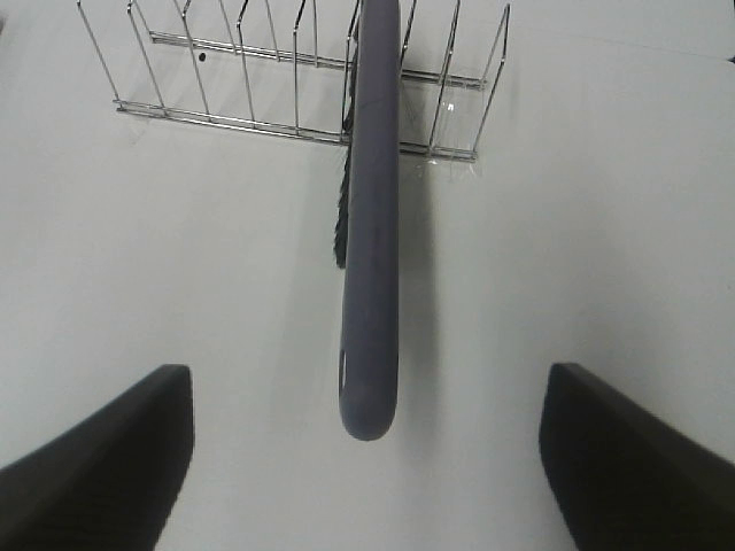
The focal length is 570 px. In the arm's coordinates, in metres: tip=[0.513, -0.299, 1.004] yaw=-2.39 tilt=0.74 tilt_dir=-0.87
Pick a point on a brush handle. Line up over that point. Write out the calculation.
Brush handle: at (369, 356)
Where the gripper would land: (339, 458)
Gap right in the picture ≈ 0.010 m
Gap up in the picture ≈ 0.037 m
Picture right, in the arm's axes = (cos(yaw), sin(yaw)) = (cos(-2.39), sin(-2.39)) = (-0.731, -0.683)
Picture up, in the arm's axes = (-sin(yaw), cos(yaw)) = (0.683, -0.731)
Move = gap right × picture right + gap up × picture up = 0.010 × (-0.731, -0.683) + 0.037 × (0.683, -0.731) = (0.018, -0.034) m
New position = tip + move = (0.513, -0.299) + (0.018, -0.034) = (0.531, -0.333) m
Length of the move = √(0.018² + (-0.034)²) = 0.038 m
Lined up before moving (within 0.02 m)? 0.038 ≥ 0.02, so no
